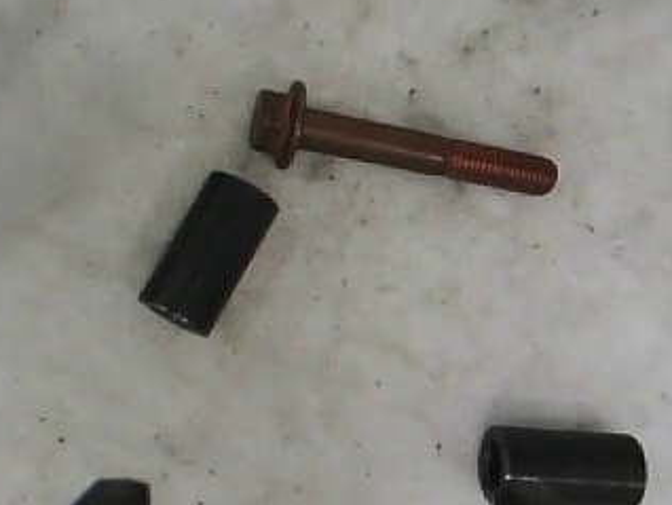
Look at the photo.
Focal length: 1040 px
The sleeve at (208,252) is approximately 1.7 cm in width.
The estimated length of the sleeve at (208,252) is 3.5 cm.
